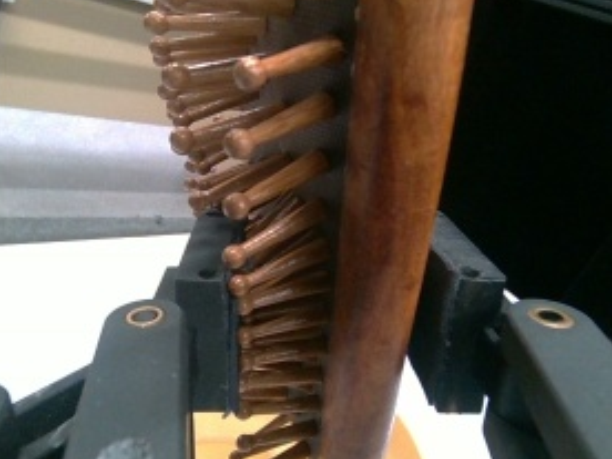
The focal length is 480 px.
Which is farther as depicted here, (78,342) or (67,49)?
(67,49)

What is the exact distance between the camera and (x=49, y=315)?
268mm

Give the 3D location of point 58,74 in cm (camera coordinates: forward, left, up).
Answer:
(125.9, 67.3, 42.3)

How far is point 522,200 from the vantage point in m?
1.180

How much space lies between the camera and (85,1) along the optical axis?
1.206 meters

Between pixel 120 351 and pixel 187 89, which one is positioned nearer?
pixel 120 351

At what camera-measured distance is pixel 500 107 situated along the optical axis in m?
1.198

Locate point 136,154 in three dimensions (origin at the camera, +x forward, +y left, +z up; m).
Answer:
(1.998, 0.723, 0.321)

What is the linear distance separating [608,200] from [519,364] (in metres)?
1.157

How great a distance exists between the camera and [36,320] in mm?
263

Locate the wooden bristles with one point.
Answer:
(264,178)

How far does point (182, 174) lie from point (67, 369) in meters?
1.832

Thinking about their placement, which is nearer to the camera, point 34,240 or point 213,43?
point 213,43

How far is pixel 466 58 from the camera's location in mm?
1244

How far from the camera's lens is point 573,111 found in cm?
108.8

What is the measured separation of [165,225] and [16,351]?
1446mm

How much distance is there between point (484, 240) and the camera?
125.3 cm

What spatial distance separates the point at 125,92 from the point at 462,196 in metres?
1.000
